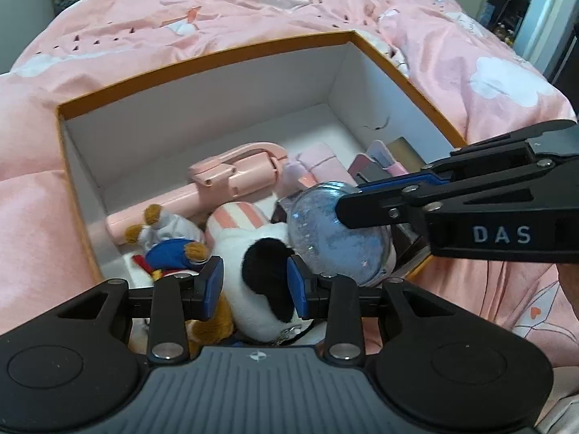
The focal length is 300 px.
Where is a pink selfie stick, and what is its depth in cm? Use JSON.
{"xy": [247, 168], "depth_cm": 27.2}
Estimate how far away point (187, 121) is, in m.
0.274
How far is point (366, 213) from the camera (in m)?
0.137
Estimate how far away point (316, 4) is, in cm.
57.5
